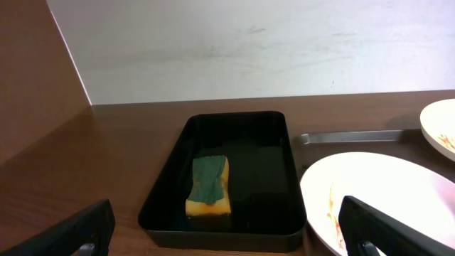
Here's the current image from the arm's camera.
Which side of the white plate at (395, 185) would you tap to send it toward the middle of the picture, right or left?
Right.
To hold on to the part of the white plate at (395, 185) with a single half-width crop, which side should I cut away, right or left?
Left.
